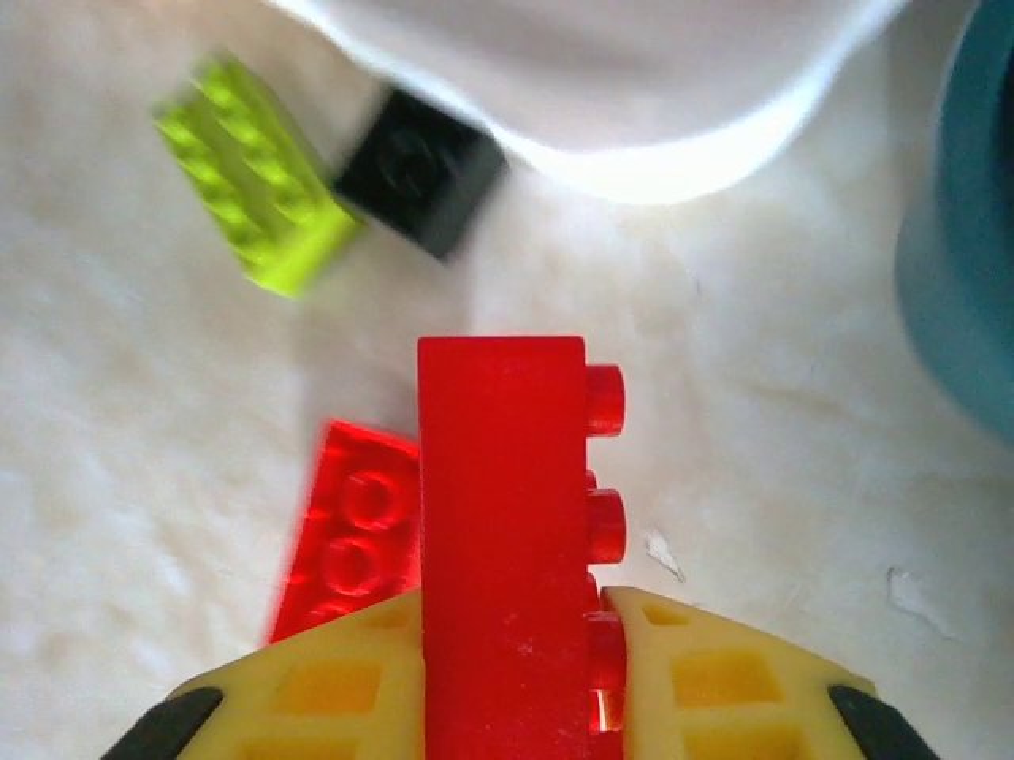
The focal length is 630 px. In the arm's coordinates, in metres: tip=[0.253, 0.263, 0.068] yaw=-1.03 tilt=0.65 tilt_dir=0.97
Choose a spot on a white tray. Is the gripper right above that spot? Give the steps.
White tray: at (634, 125)
Spot straight below the gripper: (585, 562)
Gap right in the picture ≈ 0.020 m
Gap up in the picture ≈ 0.076 m
Picture right, in the arm's axes = (cos(yaw), sin(yaw)) = (cos(-1.03), sin(-1.03)) = (0.515, -0.857)
Picture up, in the arm's axes = (-sin(yaw), cos(yaw)) = (0.857, 0.515)
Move = gap right × picture right + gap up × picture up = 0.020 × (0.515, -0.857) + 0.076 × (0.857, 0.515) = (0.075, 0.022) m
Goal = tip + move = (0.253, 0.263) + (0.075, 0.022) = (0.328, 0.285) m
Distance to move = √(0.075² + 0.022²) = 0.078 m
Lined up (within 0.02 m)? 0.078 ≥ 0.02, so no
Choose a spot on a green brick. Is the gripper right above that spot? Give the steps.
Green brick: at (254, 173)
Spot straight below the gripper: (585, 562)
Gap right in the picture ≈ -0.084 m
Gap up in the picture ≈ 0.102 m
Picture right, in the arm's axes = (cos(yaw), sin(yaw)) = (cos(-1.03), sin(-1.03)) = (0.515, -0.857)
Picture up, in the arm's axes = (-sin(yaw), cos(yaw)) = (0.857, 0.515)
Move = gap right × picture right + gap up × picture up = -0.084 × (0.515, -0.857) + 0.102 × (0.857, 0.515) = (0.044, 0.125) m
Goal = tip + move = (0.253, 0.263) + (0.044, 0.125) = (0.297, 0.388) m
Distance to move = √(0.044² + 0.125²) = 0.133 m
Lined up (within 0.02 m)? 0.133 ≥ 0.02, so no
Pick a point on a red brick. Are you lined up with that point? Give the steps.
Red brick: at (498, 505)
Spot straight below the gripper: (585, 562)
Gap right in the picture ≈ 0.005 m, ignoring height (the point only appears left of the landing spot because of the viewpoint)
Gap up in the picture ≈ 0.019 m
Picture right, in the arm's axes = (cos(yaw), sin(yaw)) = (cos(-1.03), sin(-1.03)) = (0.515, -0.857)
Picture up, in the arm's axes = (-sin(yaw), cos(yaw)) = (0.857, 0.515)
Move = gap right × picture right + gap up × picture up = 0.005 × (0.515, -0.857) + 0.019 × (0.857, 0.515) = (0.019, 0.006) m
Goal = tip + move = (0.253, 0.263) + (0.019, 0.006) = (0.272, 0.269) m
Distance to move = √(0.019² + 0.006²) = 0.01992 m
Lined up (within 0.02 m)? 0.01992 < 0.02, so yes
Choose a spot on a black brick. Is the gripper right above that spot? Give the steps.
Black brick: at (415, 171)
Spot straight below the gripper: (585, 562)
Gap right in the picture ≈ -0.034 m
Gap up in the picture ≈ 0.094 m
Picture right, in the arm's axes = (cos(yaw), sin(yaw)) = (cos(-1.03), sin(-1.03)) = (0.515, -0.857)
Picture up, in the arm's axes = (-sin(yaw), cos(yaw)) = (0.857, 0.515)
Move = gap right × picture right + gap up × picture up = -0.034 × (0.515, -0.857) + 0.094 × (0.857, 0.515) = (0.063, 0.078) m
Goal = tip + move = (0.253, 0.263) + (0.063, 0.078) = (0.316, 0.341) m
Distance to move = √(0.063² + 0.078²) = 0.100 m
Lined up (within 0.02 m)? 0.100 ≥ 0.02, so no
